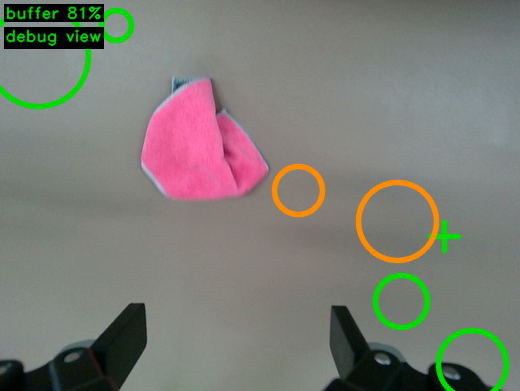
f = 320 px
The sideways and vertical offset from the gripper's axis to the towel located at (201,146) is 7 cm to the left and 10 cm up.
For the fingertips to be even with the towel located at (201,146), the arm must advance 31 cm.
